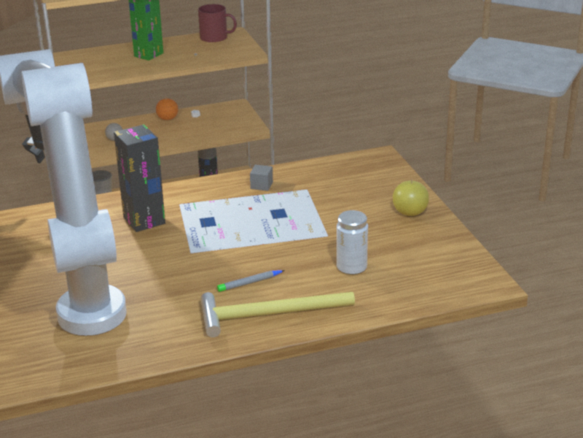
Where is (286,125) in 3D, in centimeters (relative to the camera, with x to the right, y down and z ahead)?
(-2.1, -40.7, 468.8)

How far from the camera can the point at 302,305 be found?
205.5cm

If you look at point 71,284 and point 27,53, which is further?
point 27,53

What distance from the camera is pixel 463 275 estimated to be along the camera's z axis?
2.166 meters

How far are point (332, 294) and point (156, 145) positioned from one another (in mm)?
508

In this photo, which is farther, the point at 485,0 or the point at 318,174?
the point at 485,0

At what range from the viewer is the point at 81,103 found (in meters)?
1.906

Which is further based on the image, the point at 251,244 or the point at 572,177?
the point at 572,177

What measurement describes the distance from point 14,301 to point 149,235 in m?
0.340

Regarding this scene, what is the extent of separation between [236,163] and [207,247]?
7.038 ft

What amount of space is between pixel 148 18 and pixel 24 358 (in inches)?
60.58

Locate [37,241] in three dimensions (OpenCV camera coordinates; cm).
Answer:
(-54.7, 4.9, 230.4)

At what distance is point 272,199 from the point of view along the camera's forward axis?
2.444m

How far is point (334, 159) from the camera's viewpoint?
2608 millimetres

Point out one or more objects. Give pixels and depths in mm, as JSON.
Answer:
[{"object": "hammer", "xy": [267, 308], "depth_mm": 2046}, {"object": "jar", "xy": [352, 242], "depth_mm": 2130}]

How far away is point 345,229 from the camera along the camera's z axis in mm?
2126

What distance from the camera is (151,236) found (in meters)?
2.317

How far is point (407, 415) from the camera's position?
3059mm
